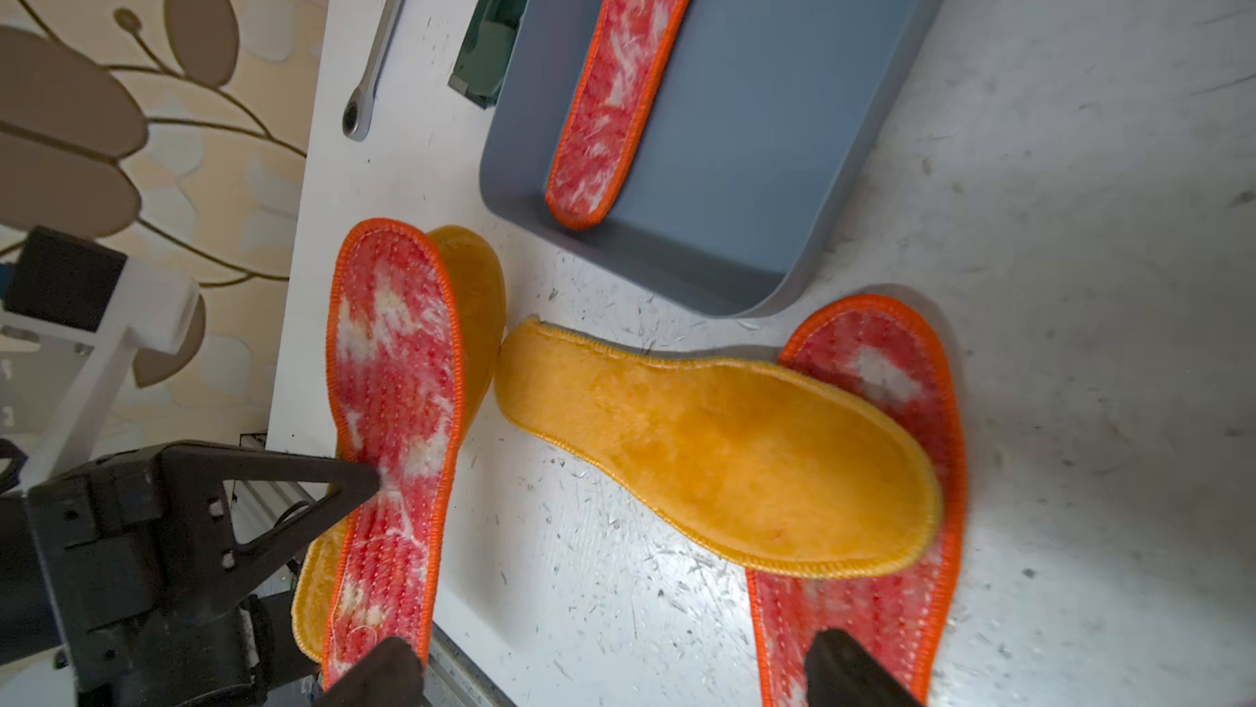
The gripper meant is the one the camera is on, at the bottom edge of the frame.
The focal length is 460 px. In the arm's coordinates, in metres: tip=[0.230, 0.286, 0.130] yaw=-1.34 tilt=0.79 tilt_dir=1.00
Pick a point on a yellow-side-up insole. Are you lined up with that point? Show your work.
Yellow-side-up insole: pixel (775, 468)
Where the gripper would land if it went straight down: (765, 557)
Offset right in the picture ≈ 0.004 m
Offset up in the picture ≈ 0.033 m
Picture right, in the arm's axes = (cos(yaw), sin(yaw)) = (cos(-1.34), sin(-1.34)) = (0.229, -0.973)
Picture up, in the arm's axes = (-sin(yaw), cos(yaw)) = (0.973, 0.229)
Move = offset right * picture right + offset up * picture up = 0.004 * (0.229, -0.973) + 0.033 * (0.973, 0.229) = (0.033, 0.004) m
Target = tip + move = (0.230, 0.286) + (0.033, 0.004) = (0.263, 0.290) m
Distance to move = sqrt(0.033^2 + 0.004^2) = 0.033 m
Lined up (within 0.02 m)? 0.033 >= 0.02, so no
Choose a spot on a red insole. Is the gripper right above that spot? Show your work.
Red insole: pixel (866, 347)
Where the gripper would land if it went straight down: (765, 557)
Offset right in the picture ≈ 0.036 m
Offset up in the picture ≈ 0.076 m
Picture right, in the arm's axes = (cos(yaw), sin(yaw)) = (cos(-1.34), sin(-1.34)) = (0.229, -0.973)
Picture up, in the arm's axes = (-sin(yaw), cos(yaw)) = (0.973, 0.229)
Move = offset right * picture right + offset up * picture up = 0.036 * (0.229, -0.973) + 0.076 * (0.973, 0.229) = (0.082, -0.018) m
Target = tip + move = (0.230, 0.286) + (0.082, -0.018) = (0.312, 0.268) m
Distance to move = sqrt(0.082^2 + (-0.018)^2) = 0.084 m
Lined up (within 0.02 m)? 0.084 >= 0.02, so no
